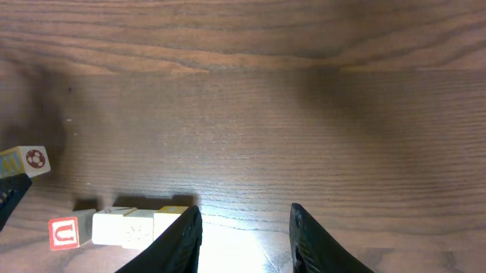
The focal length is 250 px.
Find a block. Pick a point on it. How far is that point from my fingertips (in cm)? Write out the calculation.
Where the fingertips would meet: pixel (240, 225), depth ≈ 9.5 cm
Block: pixel (70, 227), depth ≈ 23.8 cm
Forward = object depth - fingertip depth = 23.8 - 9.5 = 14.3 cm
Right of the fingertips ≈ -16.6 cm
Down from the fingertips ≈ 5.6 cm
Total distance = √(forward² + right² + down²) = √(14.3² + (-16.6)² + 5.6²) = 22.6 cm
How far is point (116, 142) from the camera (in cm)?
27.2
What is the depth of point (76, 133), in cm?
27.6
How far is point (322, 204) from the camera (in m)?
0.251
